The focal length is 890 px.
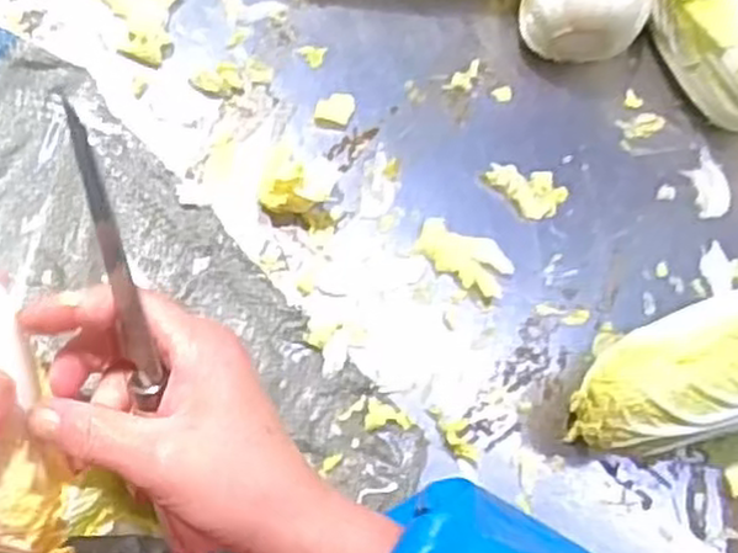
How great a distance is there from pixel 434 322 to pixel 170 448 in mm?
281

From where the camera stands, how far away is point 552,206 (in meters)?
0.605

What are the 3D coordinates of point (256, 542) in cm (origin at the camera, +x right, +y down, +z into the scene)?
(-4.0, 9.6, 31.4)

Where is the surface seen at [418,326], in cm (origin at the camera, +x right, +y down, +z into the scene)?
(2.7, 3.2, 56.3)

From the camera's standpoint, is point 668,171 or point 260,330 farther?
point 668,171

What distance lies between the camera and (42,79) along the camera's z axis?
52.7 centimetres

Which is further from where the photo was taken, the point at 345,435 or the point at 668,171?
the point at 668,171

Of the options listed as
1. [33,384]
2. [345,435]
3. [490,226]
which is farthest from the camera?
[490,226]

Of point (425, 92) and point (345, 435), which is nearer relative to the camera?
point (345, 435)

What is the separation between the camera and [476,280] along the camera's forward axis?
57.6 centimetres

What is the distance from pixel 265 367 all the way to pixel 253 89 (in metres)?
0.174

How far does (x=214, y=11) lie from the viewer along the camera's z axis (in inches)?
22.57

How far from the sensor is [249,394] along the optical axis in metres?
0.330

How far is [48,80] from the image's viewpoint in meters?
0.528

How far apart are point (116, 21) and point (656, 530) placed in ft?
1.468

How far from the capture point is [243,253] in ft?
1.770

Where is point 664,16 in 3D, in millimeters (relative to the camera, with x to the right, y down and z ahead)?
(169, -152, 626)

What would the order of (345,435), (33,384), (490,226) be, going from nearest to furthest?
1. (33,384)
2. (345,435)
3. (490,226)

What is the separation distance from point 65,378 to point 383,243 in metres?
0.263

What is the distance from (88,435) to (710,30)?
0.463 meters

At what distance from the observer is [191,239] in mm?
532

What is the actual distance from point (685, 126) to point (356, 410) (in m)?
0.288

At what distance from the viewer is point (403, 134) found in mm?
592
